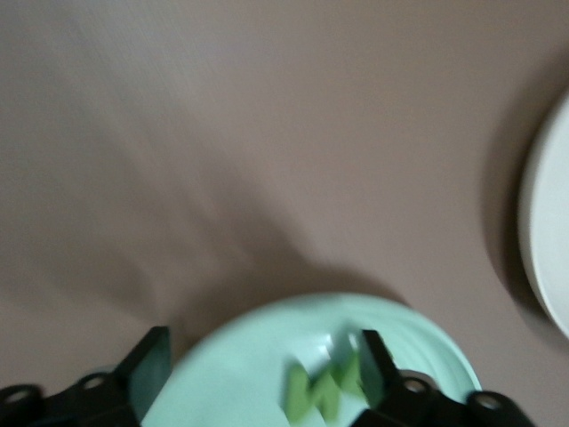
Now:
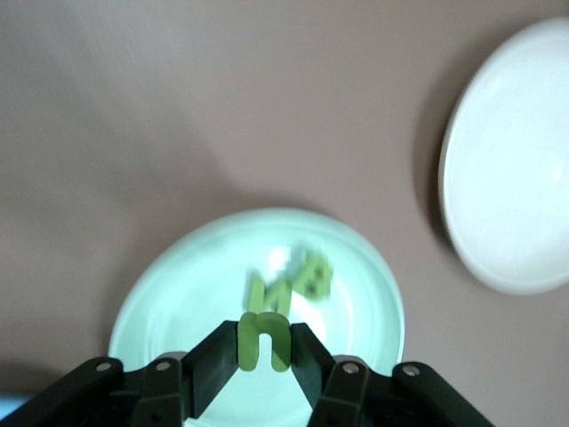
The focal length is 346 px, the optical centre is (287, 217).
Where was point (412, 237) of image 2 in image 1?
[471, 250]
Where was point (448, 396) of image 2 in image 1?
on the gripper
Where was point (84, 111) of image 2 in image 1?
[36, 121]
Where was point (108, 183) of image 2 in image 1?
[74, 213]
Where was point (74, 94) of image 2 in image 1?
[20, 100]
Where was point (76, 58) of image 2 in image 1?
[18, 52]
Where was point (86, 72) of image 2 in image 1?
[34, 70]
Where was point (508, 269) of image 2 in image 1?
out of view
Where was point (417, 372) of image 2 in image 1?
on the gripper
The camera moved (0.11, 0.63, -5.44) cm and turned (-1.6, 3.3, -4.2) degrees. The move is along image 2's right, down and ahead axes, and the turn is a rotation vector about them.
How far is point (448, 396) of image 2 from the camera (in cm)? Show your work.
Match in image 1: it moves with the camera, so can't triangulate
Depth by eye ~ 9.6 cm
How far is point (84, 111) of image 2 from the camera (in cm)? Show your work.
Match in image 1: (36, 121)
Lens distortion: small
Without the rotation = (36, 121) rotated by (1.6, -3.3, 4.2) degrees = (10, 86)
Parallax in x = 10 - 84 = -74 px
Pixels from centre = 10 - 287 = -277 px
Depth = (focal length * move right - pixels from centre * move ahead) / parallax = (346 * 0.11 - (-277) * (-5.44)) / (-74) = (38.06 - 1506.88) / (-74) = -1468.82 / (-74) = 19.8 cm
